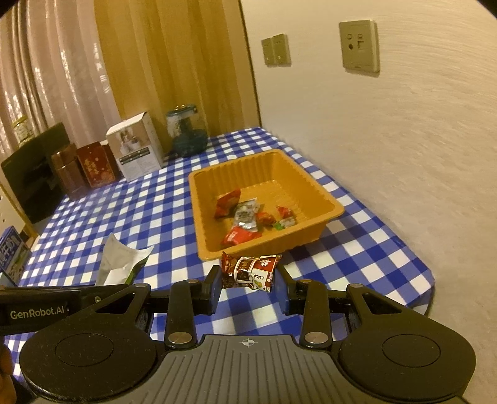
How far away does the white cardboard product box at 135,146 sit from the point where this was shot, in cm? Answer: 64.2 centimetres
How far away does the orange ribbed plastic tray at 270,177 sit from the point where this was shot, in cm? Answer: 53.0 centimetres
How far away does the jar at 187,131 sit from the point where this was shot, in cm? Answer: 68.7 centimetres
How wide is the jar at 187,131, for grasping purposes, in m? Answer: 0.118 metres
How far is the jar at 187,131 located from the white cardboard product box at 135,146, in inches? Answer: 6.7 inches
